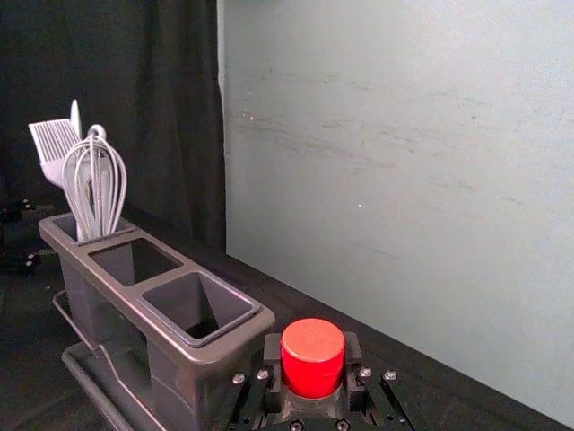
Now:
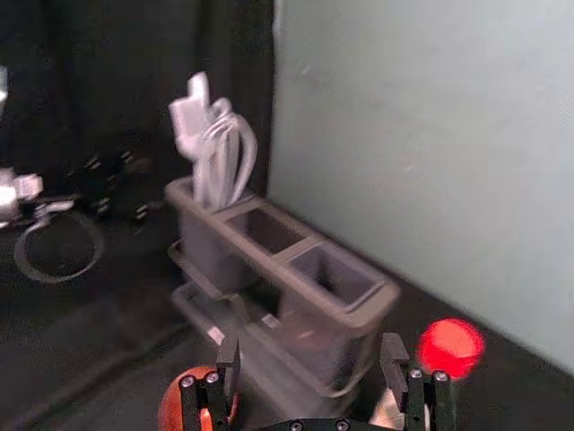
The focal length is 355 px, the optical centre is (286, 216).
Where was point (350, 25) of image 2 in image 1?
[286, 73]
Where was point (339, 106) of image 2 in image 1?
[285, 151]
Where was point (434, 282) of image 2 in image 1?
[401, 327]
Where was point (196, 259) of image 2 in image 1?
[78, 307]
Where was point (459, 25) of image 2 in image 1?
[384, 63]
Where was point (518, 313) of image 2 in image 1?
[492, 354]
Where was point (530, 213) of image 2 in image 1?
[483, 241]
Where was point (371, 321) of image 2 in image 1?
[227, 356]
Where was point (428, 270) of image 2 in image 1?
[393, 314]
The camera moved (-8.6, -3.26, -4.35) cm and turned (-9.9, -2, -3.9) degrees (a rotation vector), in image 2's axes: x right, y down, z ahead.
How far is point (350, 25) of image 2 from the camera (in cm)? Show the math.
Same point in image 1: (286, 73)
Lens distortion: small
Corrected for the turn = (286, 73) rotated by (9.9, 2, 3.9) degrees = (312, -4)
Shift in x = 312 - 350 = -38 px
Pixels from centre = 312 - 286 = 26 px
Depth = (focal length · move right - pixels from centre · move ahead) / shift = (355 · (-8.6) - 26 · (-4.35)) / (-38) = (-3053 - (-113.1)) / (-38) = -2939.9 / (-38) = 77.4 cm
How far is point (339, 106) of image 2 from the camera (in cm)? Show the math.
Same point in image 1: (285, 151)
Lens distortion: small
Corrected for the turn = (285, 151) rotated by (9.9, 2, 3.9) degrees = (304, 85)
Shift in x = 304 - 339 = -35 px
Pixels from centre = 304 - 286 = 18 px
Depth = (focal length · move right - pixels from centre · move ahead) / shift = (355 · (-8.6) - 18 · (-4.35)) / (-35) = (-3053 - (-78.3)) / (-35) = -2974.7 / (-35) = 85.0 cm
